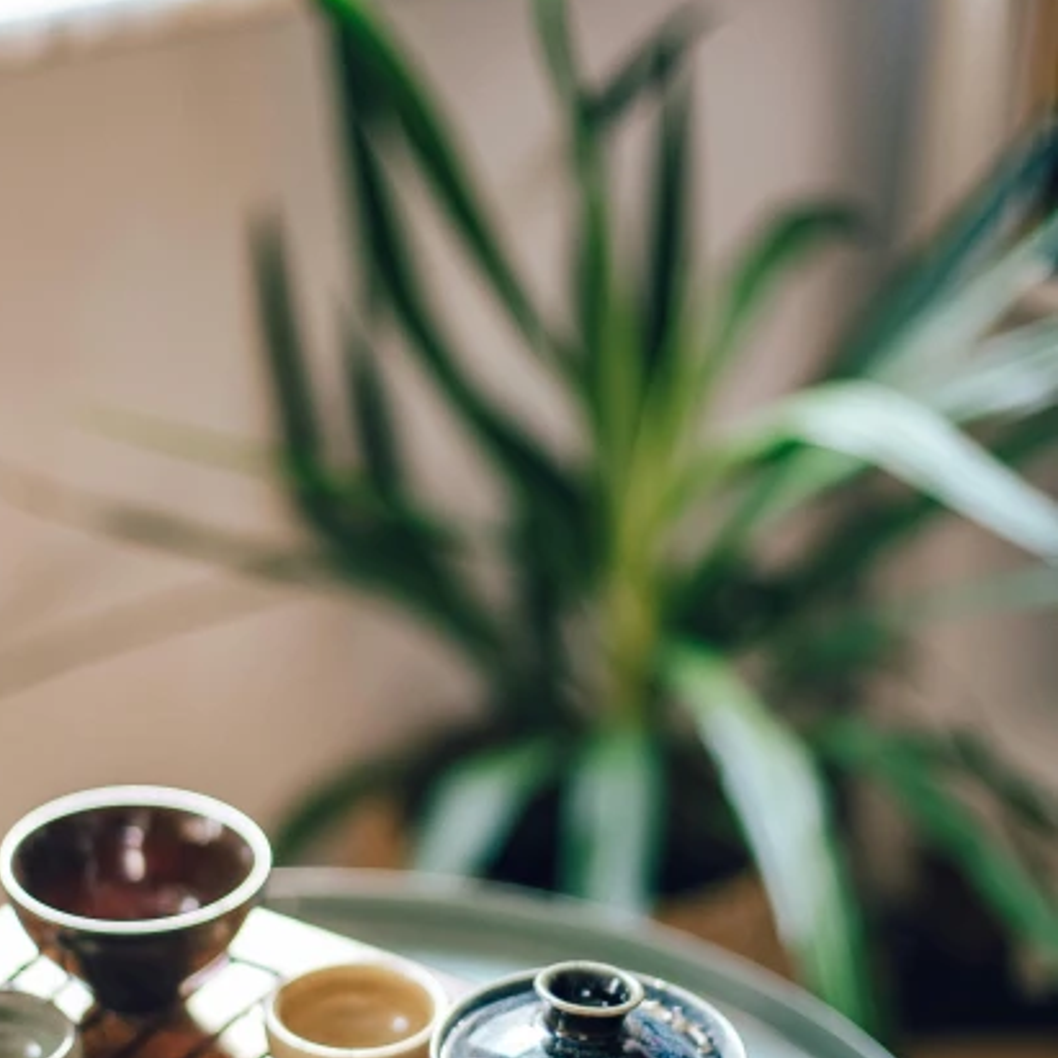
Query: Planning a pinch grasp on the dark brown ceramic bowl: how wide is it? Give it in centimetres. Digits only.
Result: 9.5
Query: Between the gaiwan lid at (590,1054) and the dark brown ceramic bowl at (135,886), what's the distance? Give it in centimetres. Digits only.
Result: 22.3
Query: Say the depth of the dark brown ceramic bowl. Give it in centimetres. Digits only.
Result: 127.0
